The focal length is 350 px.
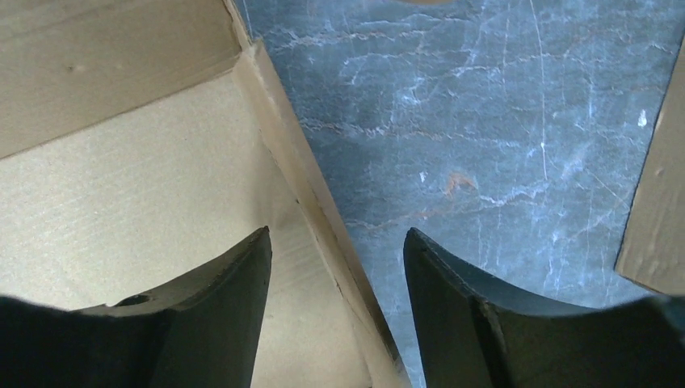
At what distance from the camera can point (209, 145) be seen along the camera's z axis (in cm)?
14.5

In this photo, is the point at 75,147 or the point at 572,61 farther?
the point at 572,61

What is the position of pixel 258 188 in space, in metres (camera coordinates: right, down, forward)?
(-0.036, -0.003, 0.154)

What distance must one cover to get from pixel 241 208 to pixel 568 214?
0.188 m

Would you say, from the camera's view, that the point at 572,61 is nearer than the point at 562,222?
Yes

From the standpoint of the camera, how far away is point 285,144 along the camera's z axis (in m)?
0.150

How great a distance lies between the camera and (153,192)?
0.143 metres

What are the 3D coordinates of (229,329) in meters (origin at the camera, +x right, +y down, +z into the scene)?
(-0.029, 0.035, 0.091)

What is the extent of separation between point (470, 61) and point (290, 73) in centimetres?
8.7

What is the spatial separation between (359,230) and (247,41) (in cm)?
9.8

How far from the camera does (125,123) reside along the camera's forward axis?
135 mm

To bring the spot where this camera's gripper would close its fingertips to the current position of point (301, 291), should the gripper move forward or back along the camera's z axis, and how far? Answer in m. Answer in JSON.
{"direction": "forward", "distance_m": 0.023}

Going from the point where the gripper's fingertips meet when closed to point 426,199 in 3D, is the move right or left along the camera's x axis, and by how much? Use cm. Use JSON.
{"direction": "right", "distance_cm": 4.5}

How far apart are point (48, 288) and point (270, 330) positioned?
95 millimetres

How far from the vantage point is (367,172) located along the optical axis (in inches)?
6.57

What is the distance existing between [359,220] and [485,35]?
0.107 m

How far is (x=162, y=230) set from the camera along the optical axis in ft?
0.484

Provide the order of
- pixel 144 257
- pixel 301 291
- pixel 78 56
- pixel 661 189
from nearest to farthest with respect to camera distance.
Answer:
pixel 78 56 → pixel 144 257 → pixel 301 291 → pixel 661 189

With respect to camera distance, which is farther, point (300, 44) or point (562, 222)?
point (562, 222)

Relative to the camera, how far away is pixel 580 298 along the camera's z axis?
228 mm

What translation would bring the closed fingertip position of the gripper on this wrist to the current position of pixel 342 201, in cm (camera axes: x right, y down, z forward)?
(0.3, -1.4, 1.8)

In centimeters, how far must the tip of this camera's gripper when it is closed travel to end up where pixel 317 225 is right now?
1.7

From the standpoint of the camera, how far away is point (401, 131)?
0.545 ft

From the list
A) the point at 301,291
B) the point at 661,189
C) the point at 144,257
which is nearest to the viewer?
the point at 144,257

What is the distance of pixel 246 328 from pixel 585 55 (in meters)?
0.209

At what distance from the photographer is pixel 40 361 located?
0.039 metres

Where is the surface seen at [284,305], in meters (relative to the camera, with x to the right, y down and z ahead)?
(-0.028, 0.054, 0.172)
